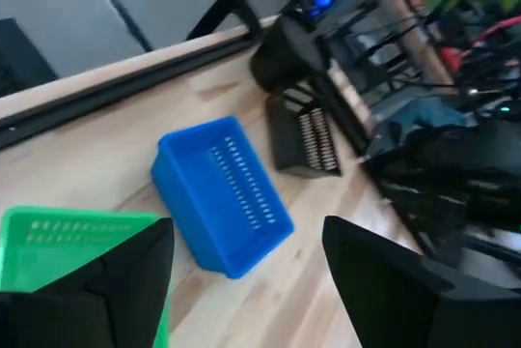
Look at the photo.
approach-axis distance from the gripper tips to the green basket @ (53, 241) (m): 0.126
claw alignment to the green basket @ (53, 241) (m; use signs: + is left and up): [0.148, -0.082]
